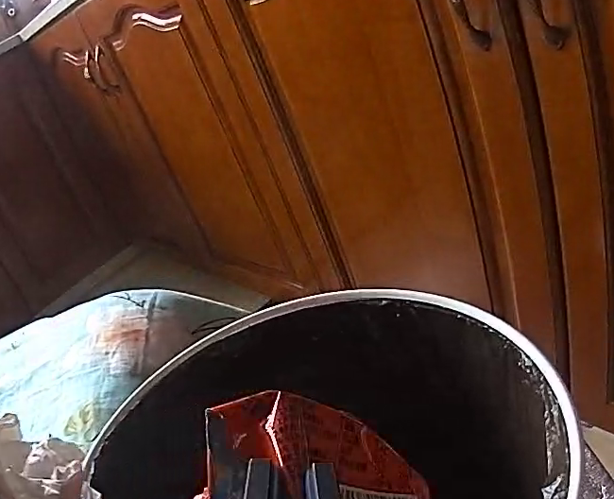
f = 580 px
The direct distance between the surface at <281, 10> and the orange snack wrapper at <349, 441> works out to 24.3 inches.
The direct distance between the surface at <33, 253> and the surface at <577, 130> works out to 57.4 inches.
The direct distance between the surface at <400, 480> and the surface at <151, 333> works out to 11.3 inches.
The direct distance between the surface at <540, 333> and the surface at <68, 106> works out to 50.2 inches.
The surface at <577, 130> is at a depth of 18.9 inches.
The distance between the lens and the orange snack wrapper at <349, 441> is 5.8 inches.
